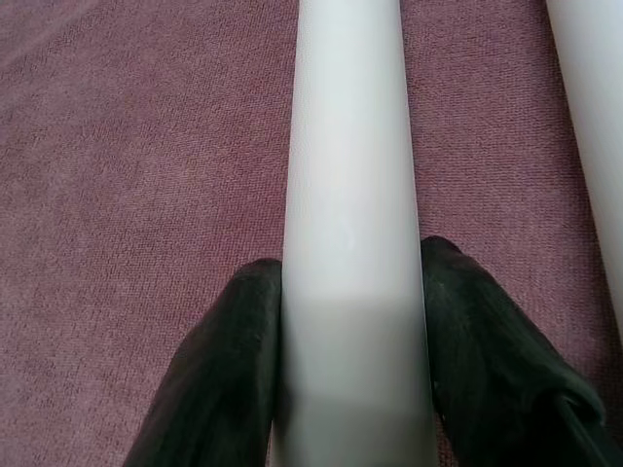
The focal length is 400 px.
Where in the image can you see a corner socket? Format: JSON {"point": null}
Find a tube. Give the pixel, then the depth in millimetres. Format: JSON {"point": [350, 175], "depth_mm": 90}
